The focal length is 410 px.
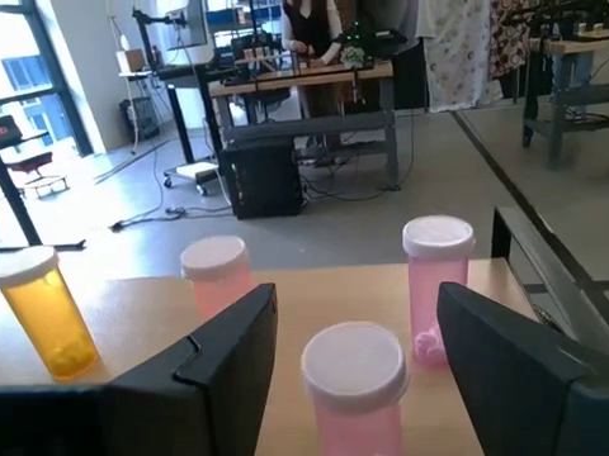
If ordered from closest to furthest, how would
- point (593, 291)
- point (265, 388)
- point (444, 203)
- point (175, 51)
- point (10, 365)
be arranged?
point (265, 388)
point (10, 365)
point (593, 291)
point (444, 203)
point (175, 51)

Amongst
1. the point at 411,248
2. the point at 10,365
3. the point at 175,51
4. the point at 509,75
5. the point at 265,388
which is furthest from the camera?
the point at 509,75

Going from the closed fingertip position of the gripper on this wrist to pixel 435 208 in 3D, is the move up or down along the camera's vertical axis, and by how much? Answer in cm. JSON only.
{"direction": "up", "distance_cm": 14.4}

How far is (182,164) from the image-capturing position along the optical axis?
13.603 feet

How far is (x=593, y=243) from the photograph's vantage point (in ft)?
6.591

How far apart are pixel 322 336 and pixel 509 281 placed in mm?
153

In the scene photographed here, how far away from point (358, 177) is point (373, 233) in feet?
3.195

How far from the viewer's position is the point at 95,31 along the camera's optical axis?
4.820m

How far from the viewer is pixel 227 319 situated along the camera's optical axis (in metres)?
0.083

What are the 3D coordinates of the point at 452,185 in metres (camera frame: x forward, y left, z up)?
(2.876, -1.055, 0.301)

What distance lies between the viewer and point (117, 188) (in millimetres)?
3838

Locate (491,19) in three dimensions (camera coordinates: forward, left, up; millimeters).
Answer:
(4194, -1967, 2190)

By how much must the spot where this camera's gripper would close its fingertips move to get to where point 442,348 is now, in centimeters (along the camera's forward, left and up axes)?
(6.4, -4.3, -3.3)

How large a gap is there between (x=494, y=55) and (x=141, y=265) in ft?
13.499

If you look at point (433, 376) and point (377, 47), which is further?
point (377, 47)

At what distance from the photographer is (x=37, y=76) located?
4.405 m

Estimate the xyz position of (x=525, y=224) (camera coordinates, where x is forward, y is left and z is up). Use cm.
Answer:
(20.8, -11.5, 0.2)

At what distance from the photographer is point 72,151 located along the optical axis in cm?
476.7

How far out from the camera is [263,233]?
8.654ft

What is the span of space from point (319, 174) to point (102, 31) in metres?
3.423

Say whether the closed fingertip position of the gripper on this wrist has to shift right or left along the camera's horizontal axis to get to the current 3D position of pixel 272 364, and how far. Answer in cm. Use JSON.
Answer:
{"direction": "left", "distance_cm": 2.4}

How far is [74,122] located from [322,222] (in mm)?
3663

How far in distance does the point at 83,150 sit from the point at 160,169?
4.457ft

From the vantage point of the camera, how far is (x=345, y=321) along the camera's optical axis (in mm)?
213

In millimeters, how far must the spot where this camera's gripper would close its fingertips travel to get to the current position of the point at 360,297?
123

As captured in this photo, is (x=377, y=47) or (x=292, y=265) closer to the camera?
(x=292, y=265)

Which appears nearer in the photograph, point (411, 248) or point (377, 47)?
point (411, 248)
